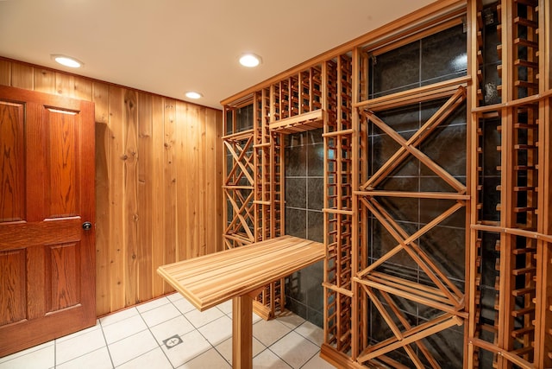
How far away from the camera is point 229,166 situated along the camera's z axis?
336cm

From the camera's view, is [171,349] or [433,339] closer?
[433,339]

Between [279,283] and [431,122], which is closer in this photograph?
[431,122]

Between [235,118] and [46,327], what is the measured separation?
9.79 feet

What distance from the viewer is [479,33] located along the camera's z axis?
1254mm

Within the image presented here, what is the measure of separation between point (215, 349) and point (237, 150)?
2.27m

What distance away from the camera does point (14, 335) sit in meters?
1.89

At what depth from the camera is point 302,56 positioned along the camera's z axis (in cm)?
190

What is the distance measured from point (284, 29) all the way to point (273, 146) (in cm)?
110

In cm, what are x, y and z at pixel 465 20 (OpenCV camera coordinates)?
(120, -104, 138)

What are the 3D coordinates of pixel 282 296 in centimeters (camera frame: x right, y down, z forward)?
(8, 130, 253)

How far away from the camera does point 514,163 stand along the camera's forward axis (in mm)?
1146

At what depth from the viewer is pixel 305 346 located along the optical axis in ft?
6.61

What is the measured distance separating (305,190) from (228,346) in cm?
165

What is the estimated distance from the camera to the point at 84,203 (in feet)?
7.18

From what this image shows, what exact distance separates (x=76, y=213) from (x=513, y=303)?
11.2 ft

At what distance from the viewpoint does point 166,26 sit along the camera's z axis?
4.95 feet

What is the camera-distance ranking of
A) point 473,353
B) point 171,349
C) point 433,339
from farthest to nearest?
1. point 171,349
2. point 433,339
3. point 473,353

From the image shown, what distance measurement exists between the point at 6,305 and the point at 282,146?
2.86 metres

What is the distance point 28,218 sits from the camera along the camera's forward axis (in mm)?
1942

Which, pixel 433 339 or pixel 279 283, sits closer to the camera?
pixel 433 339

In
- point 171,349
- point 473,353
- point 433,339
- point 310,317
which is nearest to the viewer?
point 473,353

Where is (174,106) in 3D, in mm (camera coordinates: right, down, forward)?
(-1356, -1039, 2916)
